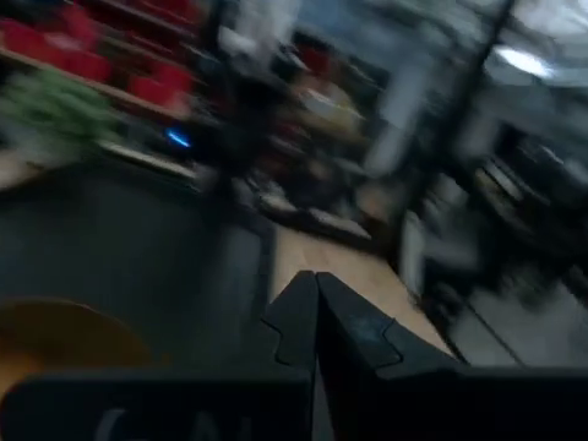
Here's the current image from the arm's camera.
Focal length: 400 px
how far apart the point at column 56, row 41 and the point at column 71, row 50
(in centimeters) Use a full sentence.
Between the point at column 56, row 41 and the point at column 71, row 50, the distance is 9.4 centimeters.
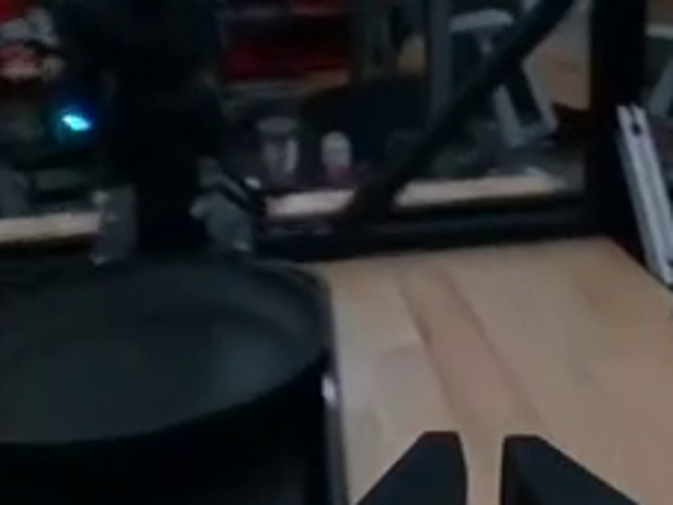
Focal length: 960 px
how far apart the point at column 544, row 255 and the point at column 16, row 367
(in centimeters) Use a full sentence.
Between the point at column 544, row 255 and the point at column 16, row 367, the distance is 41.1 centimeters.
